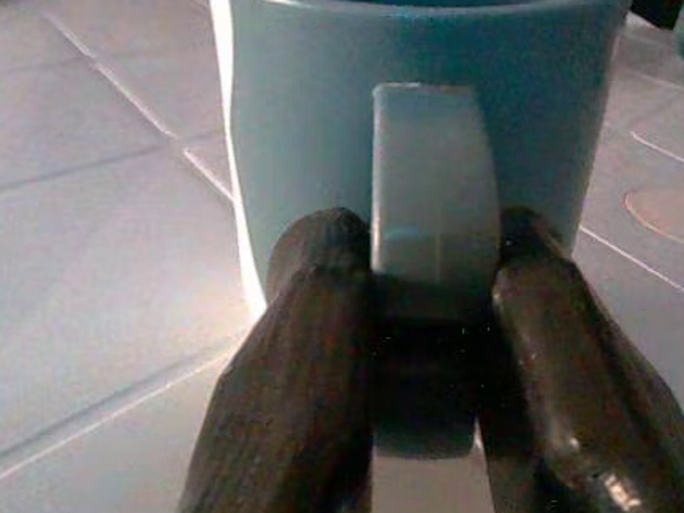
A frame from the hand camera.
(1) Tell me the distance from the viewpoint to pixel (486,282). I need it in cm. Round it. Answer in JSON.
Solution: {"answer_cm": 7}
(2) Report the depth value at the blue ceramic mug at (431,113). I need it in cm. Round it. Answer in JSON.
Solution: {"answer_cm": 8}
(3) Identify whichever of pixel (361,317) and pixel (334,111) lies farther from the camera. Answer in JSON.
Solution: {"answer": "pixel (334,111)"}
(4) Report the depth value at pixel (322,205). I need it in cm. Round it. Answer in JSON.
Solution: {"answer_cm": 10}
